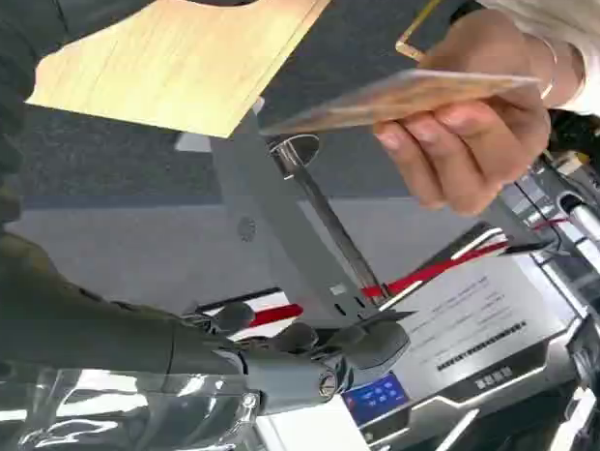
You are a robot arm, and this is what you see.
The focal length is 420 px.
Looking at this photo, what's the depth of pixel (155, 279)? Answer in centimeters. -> 260.7 cm
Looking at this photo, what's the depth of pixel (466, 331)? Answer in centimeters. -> 622.7 cm
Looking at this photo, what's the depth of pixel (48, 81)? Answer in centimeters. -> 39.8 cm
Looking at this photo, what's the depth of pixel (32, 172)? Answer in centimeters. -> 146.8 cm
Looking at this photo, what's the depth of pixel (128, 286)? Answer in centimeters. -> 253.1 cm
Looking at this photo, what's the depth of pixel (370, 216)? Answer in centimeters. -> 372.2 cm
